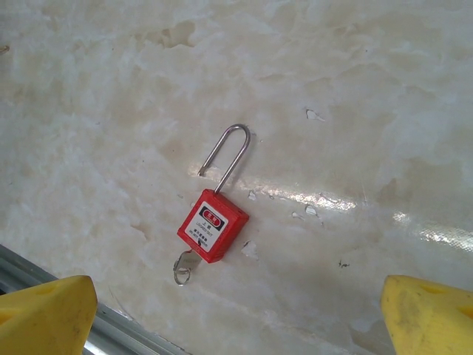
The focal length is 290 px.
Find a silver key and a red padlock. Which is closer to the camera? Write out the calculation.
Silver key: pixel (183, 266), depth ≈ 24.8 cm
Red padlock: pixel (213, 225), depth ≈ 22.4 cm
Compare the depths: 22.4 < 24.8
Closer: red padlock
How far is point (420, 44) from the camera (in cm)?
19.7
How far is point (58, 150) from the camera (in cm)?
33.9
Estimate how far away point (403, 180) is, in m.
0.193
